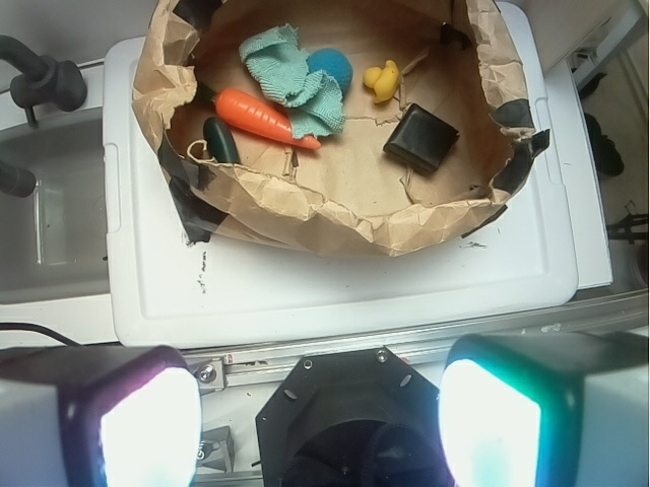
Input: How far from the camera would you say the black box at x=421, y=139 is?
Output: 27.7 cm
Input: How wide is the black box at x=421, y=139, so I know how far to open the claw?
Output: 4.9 cm
